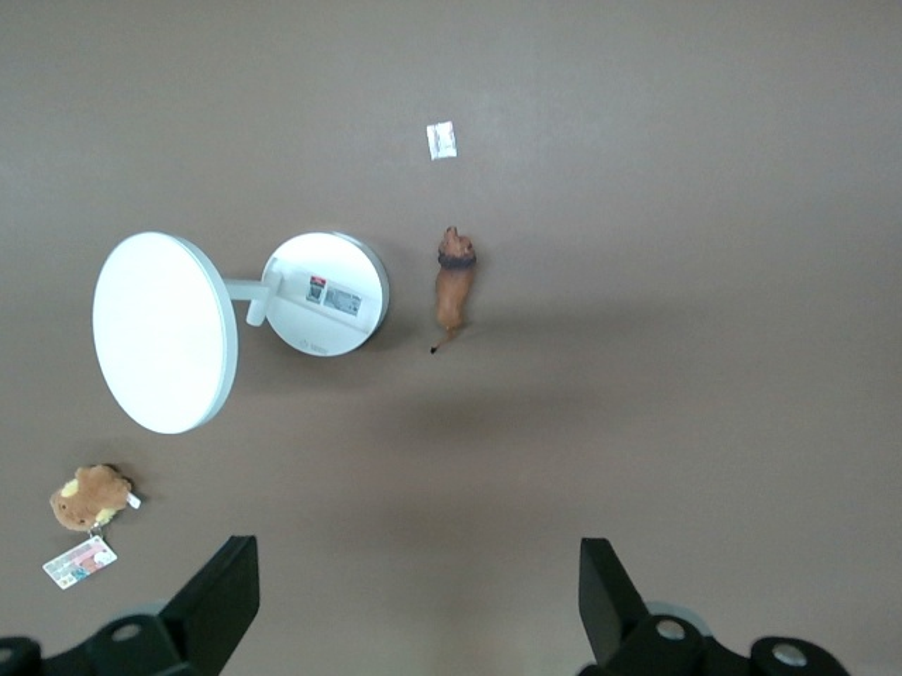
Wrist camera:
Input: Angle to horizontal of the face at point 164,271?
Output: Approximately 22 degrees
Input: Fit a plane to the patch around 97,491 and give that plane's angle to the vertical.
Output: Approximately 59 degrees
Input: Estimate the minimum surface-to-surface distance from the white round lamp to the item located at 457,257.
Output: Approximately 1.9 inches
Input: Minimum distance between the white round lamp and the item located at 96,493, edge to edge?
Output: Approximately 9.9 inches
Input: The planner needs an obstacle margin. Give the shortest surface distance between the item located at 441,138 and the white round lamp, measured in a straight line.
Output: Approximately 4.0 inches
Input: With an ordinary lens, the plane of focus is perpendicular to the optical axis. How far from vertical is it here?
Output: Approximately 76 degrees
